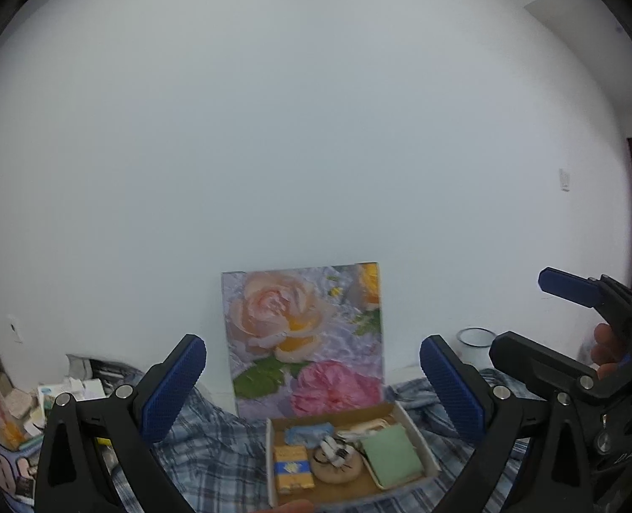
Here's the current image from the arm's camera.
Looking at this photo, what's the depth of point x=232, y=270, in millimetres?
497 millimetres
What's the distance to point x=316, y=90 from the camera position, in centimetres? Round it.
49 centimetres
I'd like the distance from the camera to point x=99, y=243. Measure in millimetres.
435 millimetres
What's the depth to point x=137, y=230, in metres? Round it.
0.45 metres
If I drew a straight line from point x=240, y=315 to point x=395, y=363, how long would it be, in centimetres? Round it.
40 centimetres
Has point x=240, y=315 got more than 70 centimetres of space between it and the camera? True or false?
false
